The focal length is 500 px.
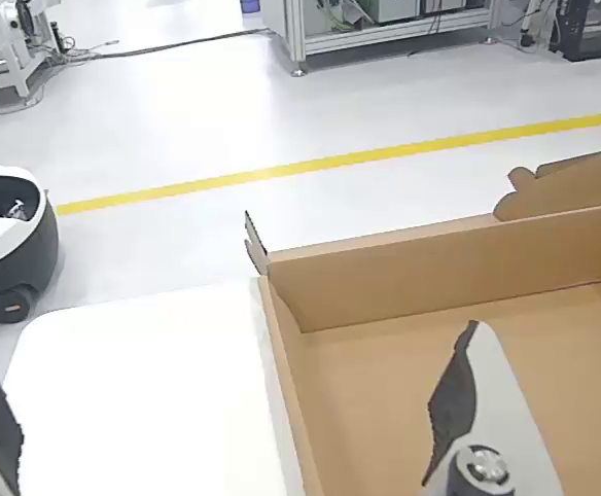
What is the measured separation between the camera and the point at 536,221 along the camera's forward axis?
16.83 inches

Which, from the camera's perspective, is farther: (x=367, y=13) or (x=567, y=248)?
(x=367, y=13)

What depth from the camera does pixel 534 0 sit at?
309.3 cm

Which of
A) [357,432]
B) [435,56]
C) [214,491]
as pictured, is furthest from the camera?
[435,56]

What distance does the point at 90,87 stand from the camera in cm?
318.2

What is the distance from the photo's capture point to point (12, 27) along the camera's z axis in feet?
3.24

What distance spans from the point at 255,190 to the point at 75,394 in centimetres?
165.5

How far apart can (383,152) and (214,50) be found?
6.111 ft

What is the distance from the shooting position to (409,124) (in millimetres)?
2351

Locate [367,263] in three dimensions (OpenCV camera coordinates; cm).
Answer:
(5.3, 1.3, 41.5)

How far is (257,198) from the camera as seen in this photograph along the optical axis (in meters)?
1.94

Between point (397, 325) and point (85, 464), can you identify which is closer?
point (85, 464)

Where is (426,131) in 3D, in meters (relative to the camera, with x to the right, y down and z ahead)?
(0.528, -0.494, 2.292)

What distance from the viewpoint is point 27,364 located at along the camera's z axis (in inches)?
15.77

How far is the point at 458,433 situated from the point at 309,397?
228 mm

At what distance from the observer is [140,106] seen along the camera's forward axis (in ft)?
9.19

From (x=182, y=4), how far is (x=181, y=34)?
0.93 m

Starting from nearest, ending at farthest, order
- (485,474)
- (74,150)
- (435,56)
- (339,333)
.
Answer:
(485,474) → (339,333) → (74,150) → (435,56)

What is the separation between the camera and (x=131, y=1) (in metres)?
4.92

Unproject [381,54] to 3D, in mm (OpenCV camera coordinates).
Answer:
(451, -1110, 3066)

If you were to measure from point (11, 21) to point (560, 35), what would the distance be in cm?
291.0

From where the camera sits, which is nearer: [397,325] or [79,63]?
[397,325]

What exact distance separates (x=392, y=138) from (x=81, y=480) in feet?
6.92
